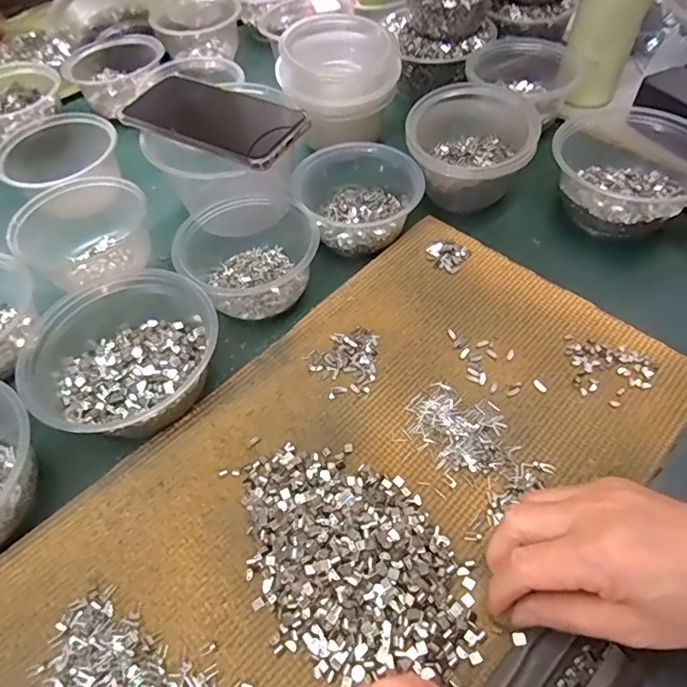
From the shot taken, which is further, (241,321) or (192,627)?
(241,321)

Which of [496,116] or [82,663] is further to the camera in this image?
[496,116]

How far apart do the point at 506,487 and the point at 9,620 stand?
0.31m

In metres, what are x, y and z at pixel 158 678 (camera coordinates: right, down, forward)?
(-0.101, 0.182, 0.285)

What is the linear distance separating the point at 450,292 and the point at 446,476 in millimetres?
162

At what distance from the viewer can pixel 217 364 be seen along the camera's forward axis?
1.387ft

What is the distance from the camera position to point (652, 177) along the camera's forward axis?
1.616 ft

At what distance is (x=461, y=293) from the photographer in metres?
0.44

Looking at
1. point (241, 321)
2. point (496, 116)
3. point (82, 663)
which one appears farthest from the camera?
point (496, 116)

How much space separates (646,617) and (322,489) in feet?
0.59

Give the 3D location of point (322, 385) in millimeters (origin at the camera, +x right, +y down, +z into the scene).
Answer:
(-16, 32, 392)

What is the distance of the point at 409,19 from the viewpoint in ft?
1.94

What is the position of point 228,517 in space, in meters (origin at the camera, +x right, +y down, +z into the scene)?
(-0.074, 0.112, 0.338)

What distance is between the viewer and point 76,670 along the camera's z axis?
0.28 meters

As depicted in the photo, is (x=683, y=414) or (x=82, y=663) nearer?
(x=82, y=663)

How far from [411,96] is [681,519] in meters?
0.53

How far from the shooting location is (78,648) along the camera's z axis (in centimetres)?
29.1

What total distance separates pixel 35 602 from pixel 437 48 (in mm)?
605

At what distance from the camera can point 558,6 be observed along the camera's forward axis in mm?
612

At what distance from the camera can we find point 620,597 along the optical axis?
0.24 m

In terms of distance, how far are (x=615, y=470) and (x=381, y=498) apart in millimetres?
155

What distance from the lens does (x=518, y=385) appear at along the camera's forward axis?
0.38 m

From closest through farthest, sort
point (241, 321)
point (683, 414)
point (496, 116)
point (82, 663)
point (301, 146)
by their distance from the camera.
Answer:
point (82, 663) → point (683, 414) → point (241, 321) → point (496, 116) → point (301, 146)
